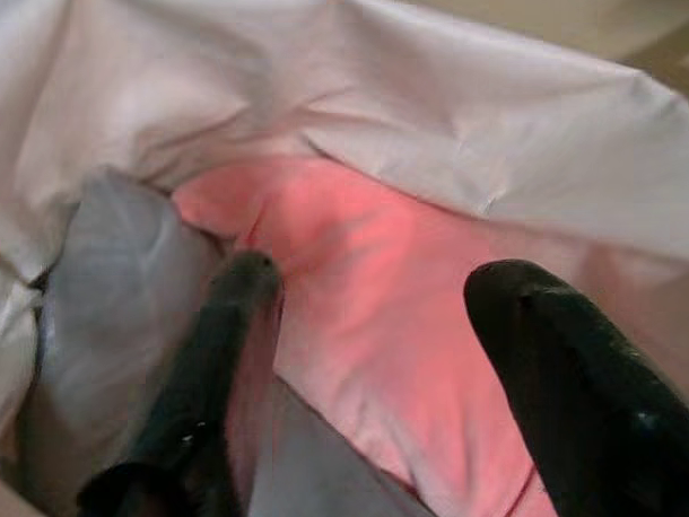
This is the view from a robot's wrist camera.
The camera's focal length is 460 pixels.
The pink garment @ (377, 280) — depth?
A. 301 millimeters
B. 516 millimeters
Answer: A
Give me the depth of the spot at (410, 457).
A. 123 millimeters
B. 250 millimeters
Answer: B
If I drew a straight line from the spot at (12, 348) to the pink garment @ (377, 280), how long would it be?
A. 217 millimeters
B. 32 millimeters
C. 115 millimeters
D. 61 millimeters
Answer: A
Give me the range from the camera to the spot at (121, 247).
A. 160 millimeters
B. 291 millimeters
Answer: B
What's the straight distance from the spot at (289, 191) over to the spot at (389, 281)?
A. 96 millimeters
B. 48 millimeters
C. 24 millimeters
D. 12 millimeters
Answer: A
Which has the lower depth value, the spot at (12, 348) or the spot at (289, 191)?
A. the spot at (12, 348)
B. the spot at (289, 191)
Answer: A
Depth to the spot at (36, 313), please.
A. 266 millimeters
B. 2440 millimeters
C. 1165 millimeters
D. 556 millimeters
Answer: A
How far is the spot at (343, 432) from the spot at (36, 313)?
A. 927 millimeters
B. 192 millimeters
C. 422 millimeters
D. 87 millimeters
Answer: B
